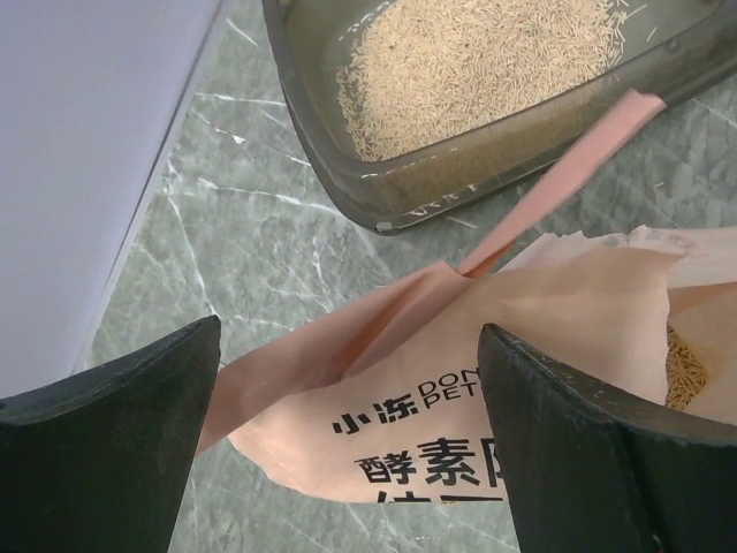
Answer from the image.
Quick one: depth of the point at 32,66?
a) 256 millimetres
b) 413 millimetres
b) 413 millimetres
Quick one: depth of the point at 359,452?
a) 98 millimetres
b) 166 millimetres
b) 166 millimetres
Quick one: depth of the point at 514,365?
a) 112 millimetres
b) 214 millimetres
a) 112 millimetres
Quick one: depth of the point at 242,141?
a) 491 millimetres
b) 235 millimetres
a) 491 millimetres
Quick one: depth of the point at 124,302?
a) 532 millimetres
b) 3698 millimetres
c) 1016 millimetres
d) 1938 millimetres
a) 532 millimetres
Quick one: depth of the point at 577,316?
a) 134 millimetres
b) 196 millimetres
a) 134 millimetres
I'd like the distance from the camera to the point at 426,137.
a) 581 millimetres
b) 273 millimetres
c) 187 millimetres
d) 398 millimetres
d) 398 millimetres
